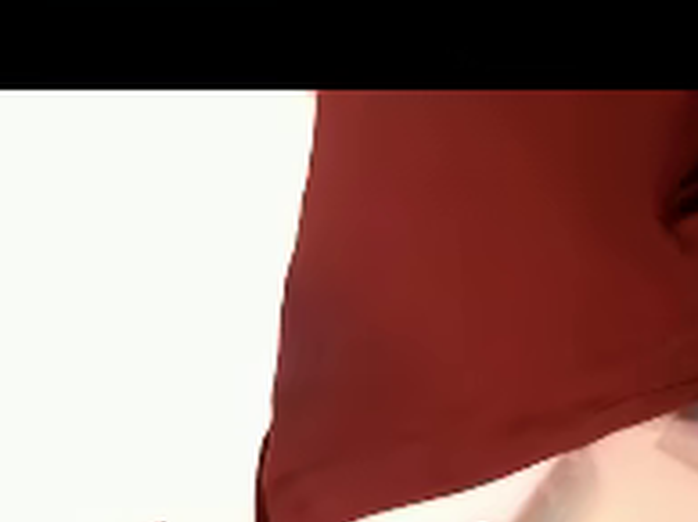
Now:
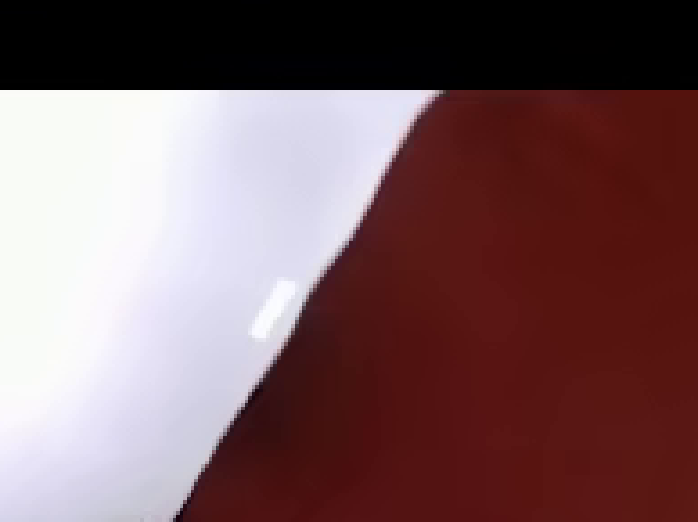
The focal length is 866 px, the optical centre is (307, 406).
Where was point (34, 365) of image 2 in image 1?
out of view
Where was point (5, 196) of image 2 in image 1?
out of view
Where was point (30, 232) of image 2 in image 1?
out of view
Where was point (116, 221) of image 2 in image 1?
out of view
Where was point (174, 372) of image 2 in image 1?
out of view
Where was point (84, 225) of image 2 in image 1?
out of view
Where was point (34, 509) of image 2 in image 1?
out of view
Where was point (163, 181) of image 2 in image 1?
out of view
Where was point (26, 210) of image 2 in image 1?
out of view
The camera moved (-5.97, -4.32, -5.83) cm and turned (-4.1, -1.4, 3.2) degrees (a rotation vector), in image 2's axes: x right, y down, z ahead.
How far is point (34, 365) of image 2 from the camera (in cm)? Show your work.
In image 1: out of view, so can't triangulate
Depth by eye ≈ 18.9 cm
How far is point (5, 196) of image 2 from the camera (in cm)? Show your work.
In image 1: out of view, so can't triangulate
Depth by eye ≈ 16.8 cm
